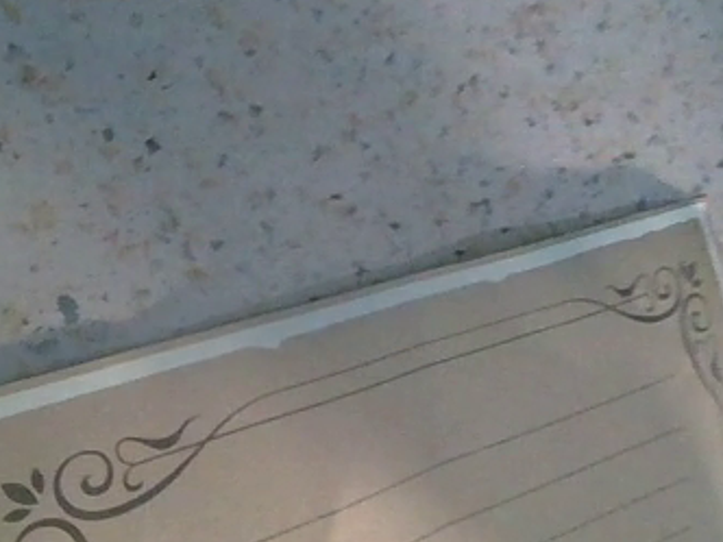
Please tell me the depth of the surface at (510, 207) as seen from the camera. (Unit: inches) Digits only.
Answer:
7.1
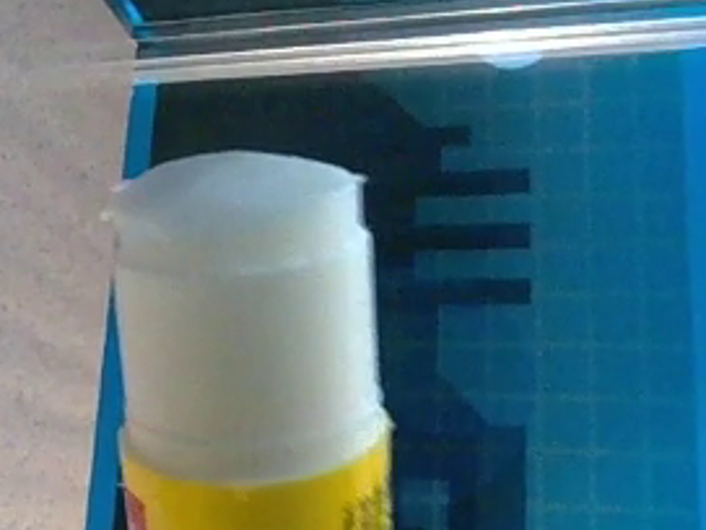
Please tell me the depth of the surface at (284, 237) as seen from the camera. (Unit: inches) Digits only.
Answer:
3.2
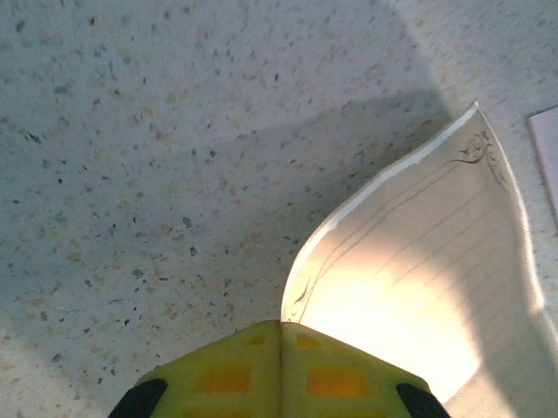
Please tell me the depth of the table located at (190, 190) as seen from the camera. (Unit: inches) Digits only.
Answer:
5.8
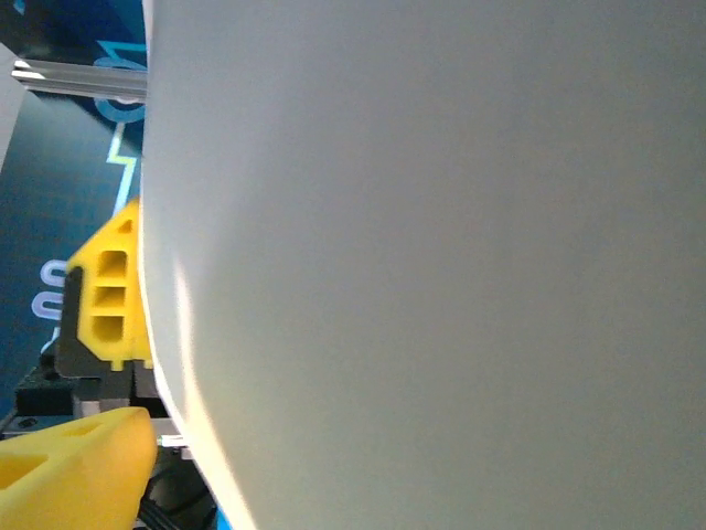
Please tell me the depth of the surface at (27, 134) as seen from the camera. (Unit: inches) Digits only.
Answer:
29.8
